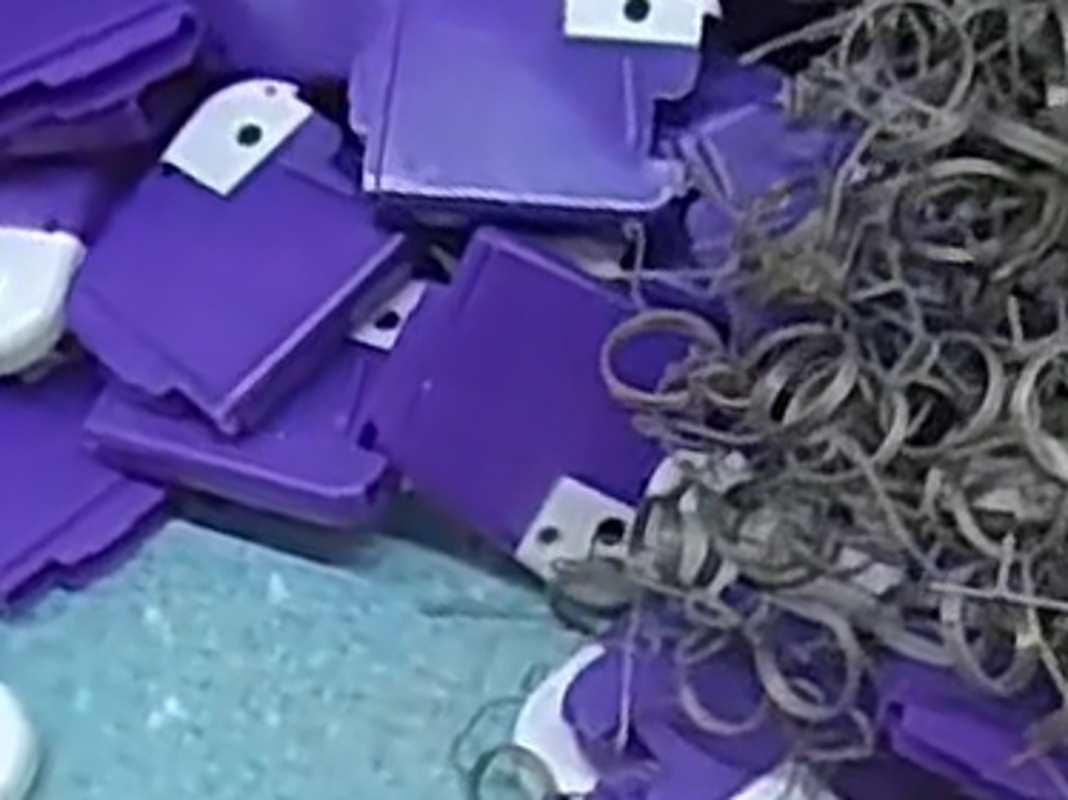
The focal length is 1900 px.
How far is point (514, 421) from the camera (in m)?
0.336
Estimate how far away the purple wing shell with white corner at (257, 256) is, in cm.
34.9
